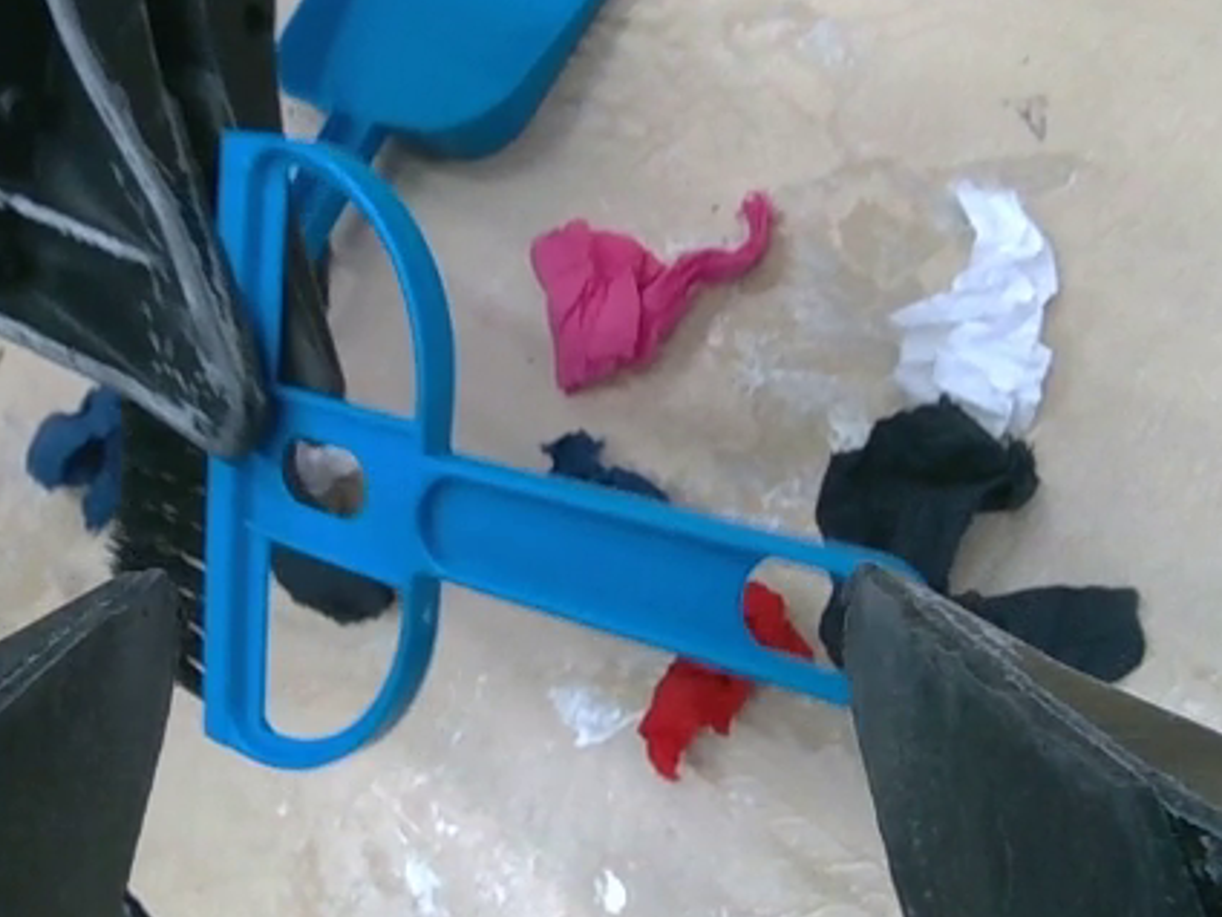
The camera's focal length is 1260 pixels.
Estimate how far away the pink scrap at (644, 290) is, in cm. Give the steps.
True size ≈ 6.1 cm
Opposite edges: (548, 311), (754, 267)
Size in the image = √((754 - 548)² + (311 - 267)²) = 211 px
Distance = focal length × true size / size in the image = 1260 × 6.1 / 211 = 36.4 cm
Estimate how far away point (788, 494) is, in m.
0.34
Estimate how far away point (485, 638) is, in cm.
37.1
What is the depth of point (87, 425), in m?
0.45
